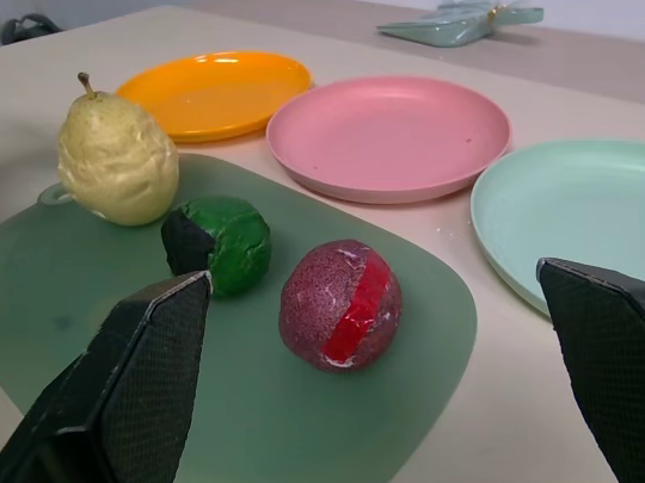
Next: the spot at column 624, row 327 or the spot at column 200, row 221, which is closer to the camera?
the spot at column 624, row 327

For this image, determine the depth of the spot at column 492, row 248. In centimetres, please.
~27.5 cm

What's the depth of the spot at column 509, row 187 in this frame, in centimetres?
~32.2 cm

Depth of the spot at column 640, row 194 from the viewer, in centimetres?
~31.3 cm

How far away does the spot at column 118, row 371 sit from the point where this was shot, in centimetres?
~6.2 cm

